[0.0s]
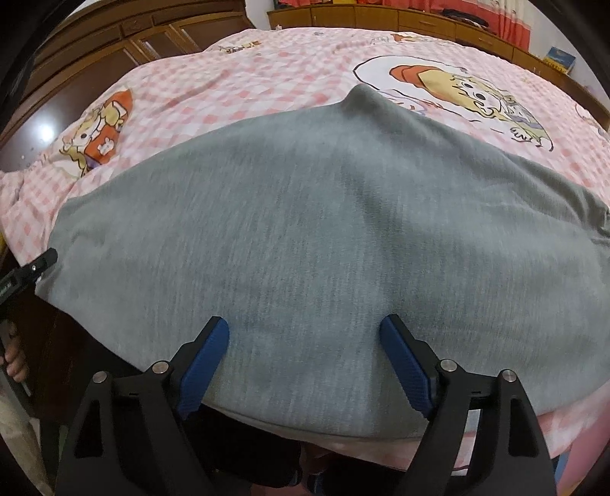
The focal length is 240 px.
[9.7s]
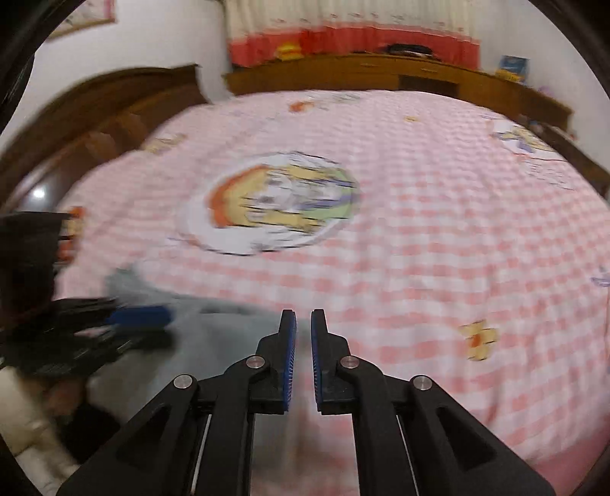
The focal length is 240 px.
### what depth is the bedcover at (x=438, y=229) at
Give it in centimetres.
27.7 centimeters

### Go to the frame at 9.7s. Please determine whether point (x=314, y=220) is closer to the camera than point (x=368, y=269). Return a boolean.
False

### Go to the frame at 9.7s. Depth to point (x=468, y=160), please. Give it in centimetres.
36.4 centimeters

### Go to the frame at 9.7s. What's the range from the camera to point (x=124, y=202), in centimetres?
47.5 centimeters

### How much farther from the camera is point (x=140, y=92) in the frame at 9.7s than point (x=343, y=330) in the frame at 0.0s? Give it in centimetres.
81.3 centimeters

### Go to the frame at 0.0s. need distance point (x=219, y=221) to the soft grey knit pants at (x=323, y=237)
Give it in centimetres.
6.2 centimeters

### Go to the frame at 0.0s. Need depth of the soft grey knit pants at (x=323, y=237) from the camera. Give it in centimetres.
11.8 centimeters

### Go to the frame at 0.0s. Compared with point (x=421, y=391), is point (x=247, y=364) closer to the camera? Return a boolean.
False

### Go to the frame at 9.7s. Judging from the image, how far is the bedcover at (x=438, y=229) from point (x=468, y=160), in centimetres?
23.6 centimeters

